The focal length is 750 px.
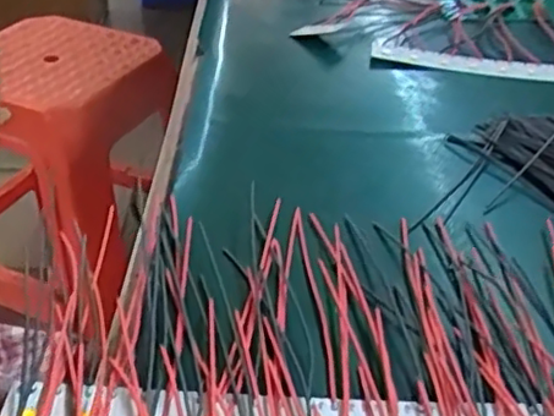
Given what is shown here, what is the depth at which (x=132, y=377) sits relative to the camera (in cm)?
26.6

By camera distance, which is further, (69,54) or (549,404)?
(69,54)

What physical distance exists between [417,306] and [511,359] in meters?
0.042

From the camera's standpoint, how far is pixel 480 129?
432 millimetres

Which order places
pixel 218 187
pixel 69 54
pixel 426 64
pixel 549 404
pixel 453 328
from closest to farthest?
pixel 549 404, pixel 453 328, pixel 218 187, pixel 426 64, pixel 69 54

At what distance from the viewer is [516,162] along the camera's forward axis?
1.325ft

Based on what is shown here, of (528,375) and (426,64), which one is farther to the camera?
(426,64)

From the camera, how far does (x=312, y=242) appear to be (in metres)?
0.343

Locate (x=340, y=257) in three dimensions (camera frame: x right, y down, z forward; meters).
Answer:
(0.028, 0.022, 0.332)

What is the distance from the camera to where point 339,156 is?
413 mm

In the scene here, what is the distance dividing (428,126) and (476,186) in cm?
5.6

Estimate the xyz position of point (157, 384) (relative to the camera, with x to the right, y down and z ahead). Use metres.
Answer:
(-0.043, 0.063, 0.268)

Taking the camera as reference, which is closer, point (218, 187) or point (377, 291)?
point (377, 291)

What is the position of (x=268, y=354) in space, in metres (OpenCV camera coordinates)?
(-0.003, 0.054, 0.280)

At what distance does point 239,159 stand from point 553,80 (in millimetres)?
235

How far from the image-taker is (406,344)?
0.298 meters

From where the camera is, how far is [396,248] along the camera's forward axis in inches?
13.36

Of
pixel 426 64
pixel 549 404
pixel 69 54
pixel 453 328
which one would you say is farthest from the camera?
pixel 69 54

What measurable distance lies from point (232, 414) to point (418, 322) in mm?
88

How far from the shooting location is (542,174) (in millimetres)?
391

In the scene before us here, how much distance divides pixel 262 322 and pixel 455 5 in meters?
0.406

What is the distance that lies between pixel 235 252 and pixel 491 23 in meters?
0.347

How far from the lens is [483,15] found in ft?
1.935
